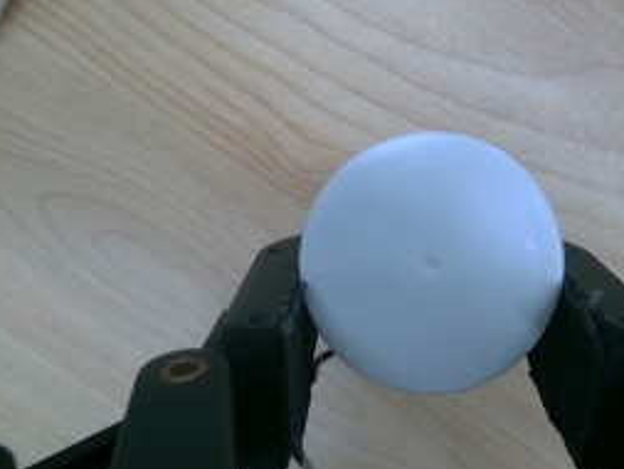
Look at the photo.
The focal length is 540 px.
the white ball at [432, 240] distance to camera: 8.2 centimeters.
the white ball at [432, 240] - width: 4.1 centimeters.
